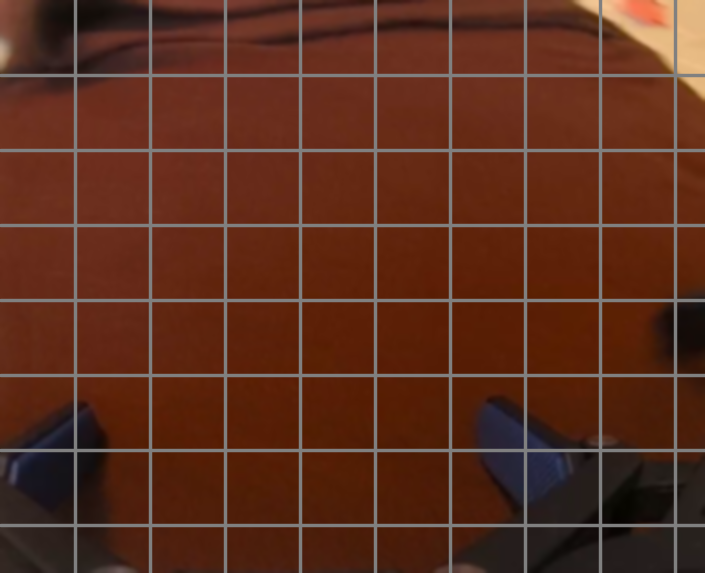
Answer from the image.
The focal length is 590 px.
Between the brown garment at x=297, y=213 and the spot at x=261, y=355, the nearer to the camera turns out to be the spot at x=261, y=355.
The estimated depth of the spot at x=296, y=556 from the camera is 5.4 in.
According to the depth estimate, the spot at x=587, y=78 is 13.6 in from the camera.
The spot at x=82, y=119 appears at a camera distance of 10.6 in.
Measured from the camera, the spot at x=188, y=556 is 5.3 in away.
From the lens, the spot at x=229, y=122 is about 10.8 in away.
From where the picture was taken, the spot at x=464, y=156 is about 10.6 in away.
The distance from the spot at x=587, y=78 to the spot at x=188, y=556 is 13.9 in.
